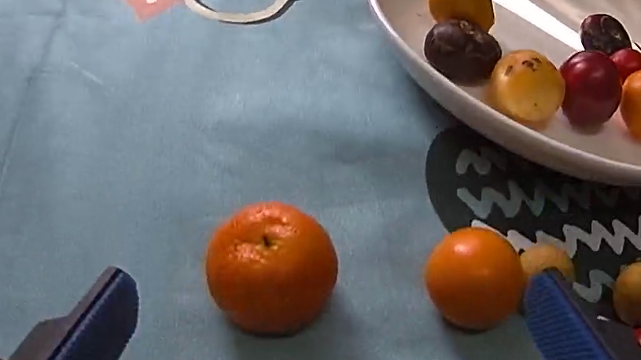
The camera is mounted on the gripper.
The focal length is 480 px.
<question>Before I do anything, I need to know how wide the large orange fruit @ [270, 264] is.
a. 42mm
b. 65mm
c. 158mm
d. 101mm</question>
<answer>a</answer>
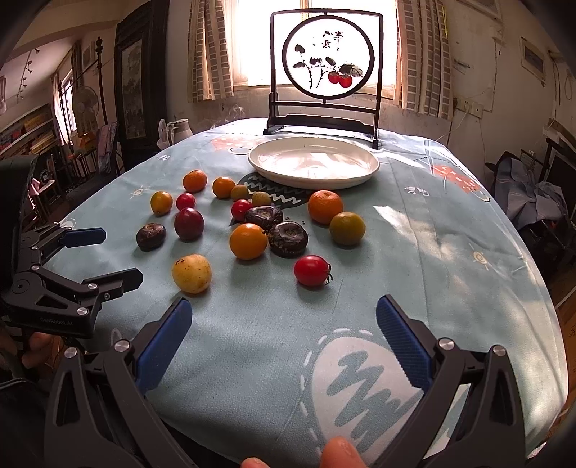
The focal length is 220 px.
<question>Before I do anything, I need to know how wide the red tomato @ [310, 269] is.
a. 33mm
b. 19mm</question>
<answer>a</answer>
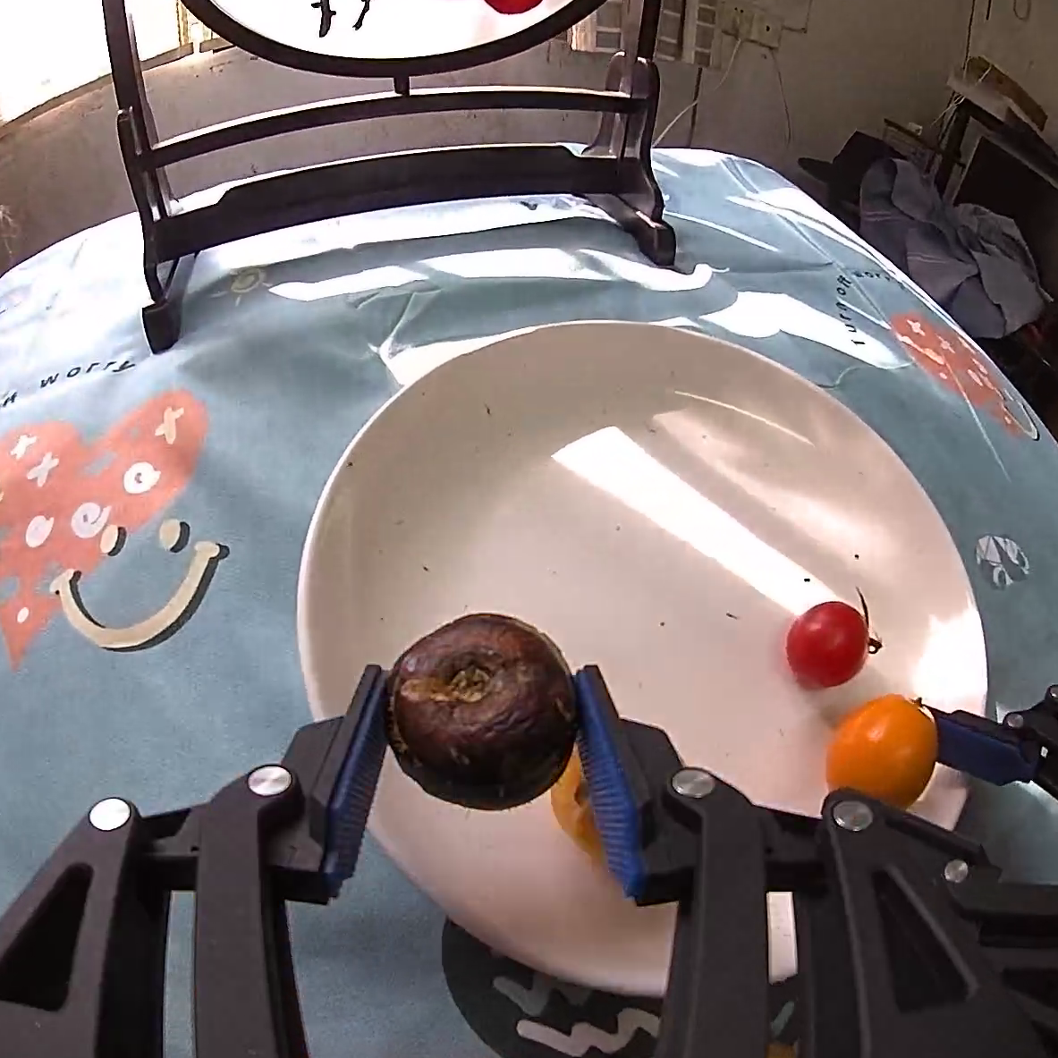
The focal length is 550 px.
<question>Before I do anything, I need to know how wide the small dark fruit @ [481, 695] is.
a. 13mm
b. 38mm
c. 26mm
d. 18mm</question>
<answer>b</answer>
